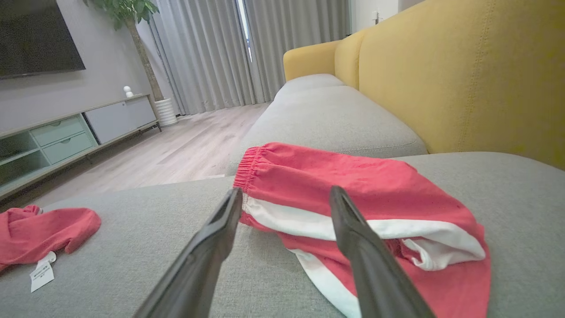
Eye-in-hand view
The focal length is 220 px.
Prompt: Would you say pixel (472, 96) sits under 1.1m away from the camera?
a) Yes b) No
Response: a

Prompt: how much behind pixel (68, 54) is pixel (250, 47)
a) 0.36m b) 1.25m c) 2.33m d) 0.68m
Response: b

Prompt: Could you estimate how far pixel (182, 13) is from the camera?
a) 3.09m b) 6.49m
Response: a

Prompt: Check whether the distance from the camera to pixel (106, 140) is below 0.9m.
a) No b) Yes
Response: a

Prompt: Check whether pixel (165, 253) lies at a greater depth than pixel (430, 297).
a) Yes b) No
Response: a

